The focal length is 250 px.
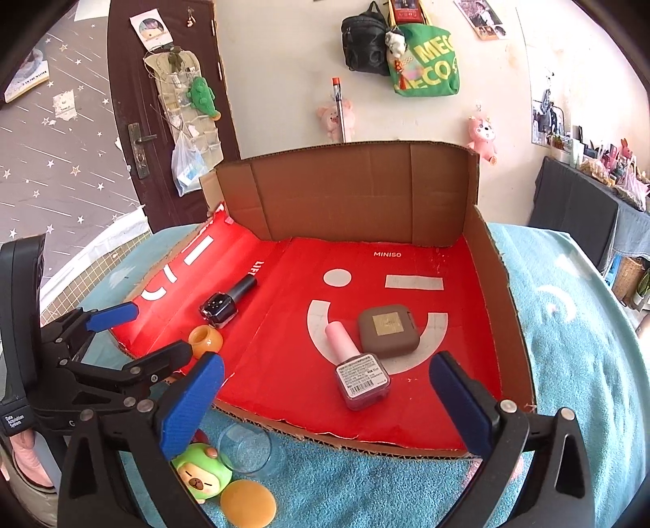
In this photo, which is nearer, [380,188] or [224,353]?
[224,353]

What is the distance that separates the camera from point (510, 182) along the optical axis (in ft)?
3.371

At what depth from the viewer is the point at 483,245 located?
0.639ft

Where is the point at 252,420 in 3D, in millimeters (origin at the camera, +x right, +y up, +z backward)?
(-44, -83, -129)

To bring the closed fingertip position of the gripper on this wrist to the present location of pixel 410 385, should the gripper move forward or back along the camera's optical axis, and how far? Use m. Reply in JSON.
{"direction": "forward", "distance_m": 0.043}

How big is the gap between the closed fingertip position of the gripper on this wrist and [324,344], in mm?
89

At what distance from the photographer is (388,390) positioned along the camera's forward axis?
163mm

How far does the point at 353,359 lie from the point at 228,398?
10.7 centimetres

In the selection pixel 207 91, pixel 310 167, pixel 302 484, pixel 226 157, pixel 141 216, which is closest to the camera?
pixel 302 484

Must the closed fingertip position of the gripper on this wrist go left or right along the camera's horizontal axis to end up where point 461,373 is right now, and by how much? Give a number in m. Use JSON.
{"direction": "right", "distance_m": 0.052}

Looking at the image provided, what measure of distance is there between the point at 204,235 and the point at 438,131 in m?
1.237

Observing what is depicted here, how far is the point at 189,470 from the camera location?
0.349 feet

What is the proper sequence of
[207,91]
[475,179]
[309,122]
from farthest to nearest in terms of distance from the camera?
[309,122] > [207,91] > [475,179]

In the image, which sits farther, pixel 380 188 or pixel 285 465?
pixel 380 188

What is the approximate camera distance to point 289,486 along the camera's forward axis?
0.126m

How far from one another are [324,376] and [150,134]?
3.922 feet

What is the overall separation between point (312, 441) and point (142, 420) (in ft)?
0.302

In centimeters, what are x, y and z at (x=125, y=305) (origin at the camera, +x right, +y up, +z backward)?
(-19.2, -2.2, -18.2)

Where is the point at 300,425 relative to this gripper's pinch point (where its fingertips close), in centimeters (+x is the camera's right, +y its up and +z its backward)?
(-1.9, -6.5, -2.6)

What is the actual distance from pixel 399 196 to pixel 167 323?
0.318 metres

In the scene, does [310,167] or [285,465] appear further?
[310,167]

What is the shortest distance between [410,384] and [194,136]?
1.344 metres

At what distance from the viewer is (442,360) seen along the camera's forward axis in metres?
0.096

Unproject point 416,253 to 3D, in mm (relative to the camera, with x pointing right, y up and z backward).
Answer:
(116, 37, -302)

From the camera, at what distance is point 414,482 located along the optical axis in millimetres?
115

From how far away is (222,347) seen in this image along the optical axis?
227 mm

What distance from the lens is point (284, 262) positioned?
0.324m
